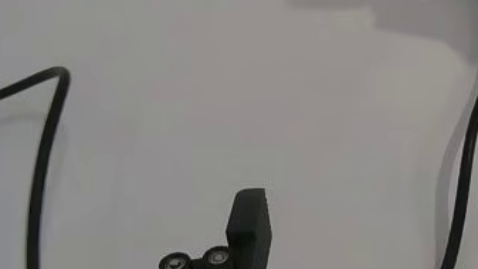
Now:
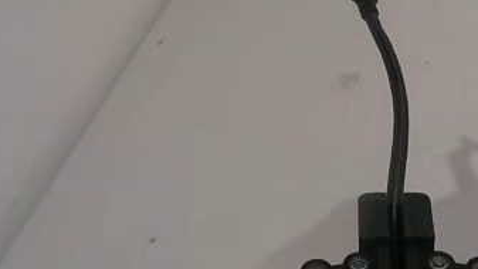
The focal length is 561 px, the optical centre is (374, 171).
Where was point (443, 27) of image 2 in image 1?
out of view
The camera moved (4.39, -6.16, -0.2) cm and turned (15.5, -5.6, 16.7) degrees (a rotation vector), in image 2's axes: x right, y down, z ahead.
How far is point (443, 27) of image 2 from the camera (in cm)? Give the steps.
Match in image 1: out of view, so can't triangulate
Depth ≈ 44.4 cm
